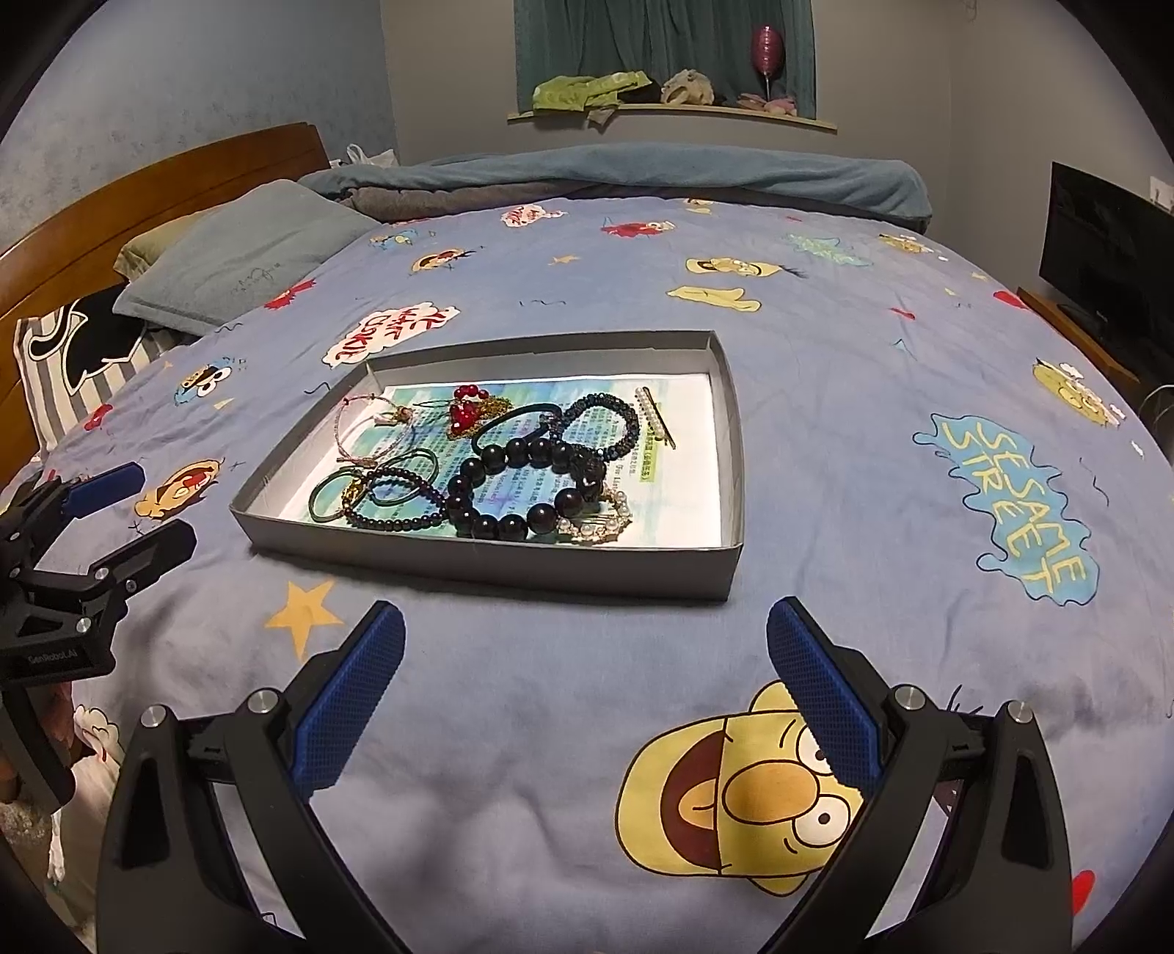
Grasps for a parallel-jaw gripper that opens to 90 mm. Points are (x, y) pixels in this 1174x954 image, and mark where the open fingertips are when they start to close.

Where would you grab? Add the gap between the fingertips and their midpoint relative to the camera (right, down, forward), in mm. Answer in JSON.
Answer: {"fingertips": [[442, 409], [495, 408]], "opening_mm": 43, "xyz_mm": [-81, -52, 313]}

